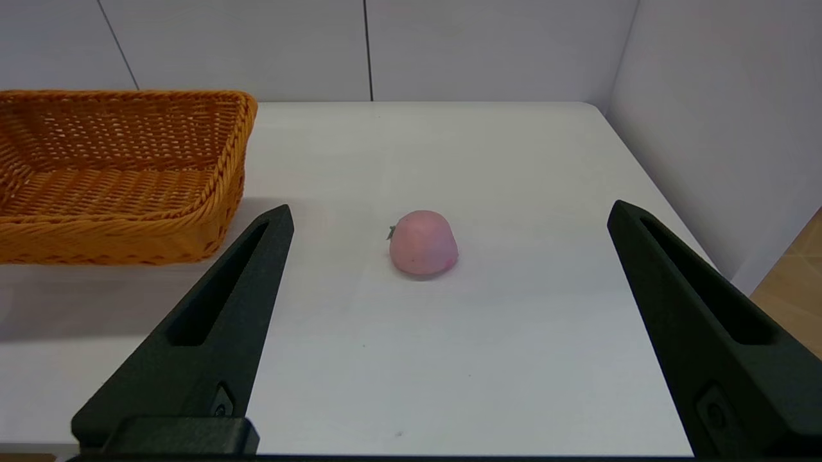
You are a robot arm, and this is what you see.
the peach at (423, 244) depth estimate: 35 centimetres
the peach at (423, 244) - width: 6 centimetres
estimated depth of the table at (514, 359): 31 centimetres
